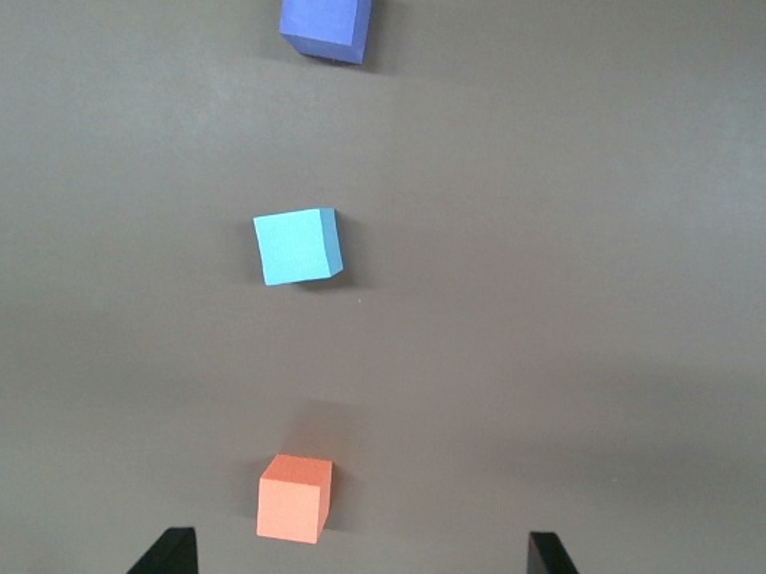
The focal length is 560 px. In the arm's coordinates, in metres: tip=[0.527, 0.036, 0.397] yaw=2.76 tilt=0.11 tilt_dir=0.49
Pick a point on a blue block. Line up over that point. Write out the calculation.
Blue block: pixel (300, 241)
Spot straight below the gripper: (419, 318)
Error right in the image ≈ -0.099 m
Error up in the image ≈ 0.077 m
Image right, in the arm's axes = (cos(yaw), sin(yaw)) = (cos(2.76), sin(2.76)) = (-0.928, 0.372)
Image up, in the arm's axes = (-sin(yaw), cos(yaw)) = (-0.372, -0.928)
Move = error right · image right + error up · image up = -0.099 · (-0.928, 0.372) + 0.077 · (-0.372, -0.928) = (0.063, -0.108) m
New position = tip + move = (0.527, 0.036) + (0.063, -0.108) = (0.590, -0.072) m
Distance to move = √(0.063² + (-0.108)²) = 0.125 m
Already lined up (within 0.02 m)? 0.125 ≥ 0.02, so no
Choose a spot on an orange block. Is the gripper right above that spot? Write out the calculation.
Orange block: pixel (292, 483)
Spot straight below the gripper: (419, 318)
Error right in the image ≈ -0.122 m
Error up in the image ≈ -0.155 m
Image right, in the arm's axes = (cos(yaw), sin(yaw)) = (cos(2.76), sin(2.76)) = (-0.928, 0.372)
Image up, in the arm's axes = (-sin(yaw), cos(yaw)) = (-0.372, -0.928)
Move = error right · image right + error up · image up = -0.122 · (-0.928, 0.372) + (-0.155) · (-0.372, -0.928) = (0.171, 0.098) m
New position = tip + move = (0.527, 0.036) + (0.171, 0.098) = (0.698, 0.134) m
Distance to move = √(0.171² + 0.098²) = 0.197 m
Lined up (within 0.02 m)? 0.197 ≥ 0.02, so no
